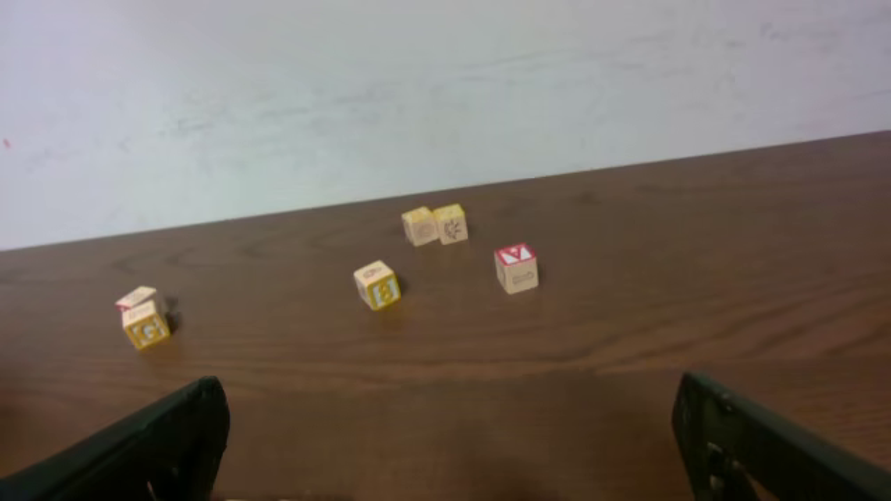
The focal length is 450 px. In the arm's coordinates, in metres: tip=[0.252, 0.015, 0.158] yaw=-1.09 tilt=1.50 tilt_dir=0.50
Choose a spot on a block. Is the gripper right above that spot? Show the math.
Block: at (376, 277)
Where the gripper would land: below the picture
Offset right in the picture ≈ -0.087 m
Offset up in the picture ≈ 0.273 m
Picture right, in the arm's axes = (cos(yaw), sin(yaw)) = (cos(-1.09), sin(-1.09)) = (0.462, -0.887)
Picture up, in the arm's axes = (-sin(yaw), cos(yaw)) = (0.887, 0.462)
Move = offset right × picture right + offset up × picture up = -0.087 × (0.462, -0.887) + 0.273 × (0.887, 0.462) = (0.202, 0.203) m
Goal = tip + move = (0.252, 0.015) + (0.202, 0.203) = (0.454, 0.218) m
Length of the move = √(0.202² + 0.203²) = 0.286 m
Lined up (within 0.02 m)? 0.286 ≥ 0.02, so no
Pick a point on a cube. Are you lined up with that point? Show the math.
Cube: at (450, 215)
Where the gripper would land: below the picture
Offset right in the picture ≈ -0.020 m
Offset up in the picture ≈ 0.364 m
Picture right, in the arm's axes = (cos(yaw), sin(yaw)) = (cos(-1.09), sin(-1.09)) = (0.462, -0.887)
Picture up, in the arm's axes = (-sin(yaw), cos(yaw)) = (0.887, 0.462)
Move = offset right × picture right + offset up × picture up = -0.020 × (0.462, -0.887) + 0.364 × (0.887, 0.462) = (0.314, 0.186) m
Goal = tip + move = (0.252, 0.015) + (0.314, 0.186) = (0.566, 0.201) m
Length of the move = √(0.314² + 0.186²) = 0.365 m
Lined up (within 0.02 m)? 0.365 ≥ 0.02, so no
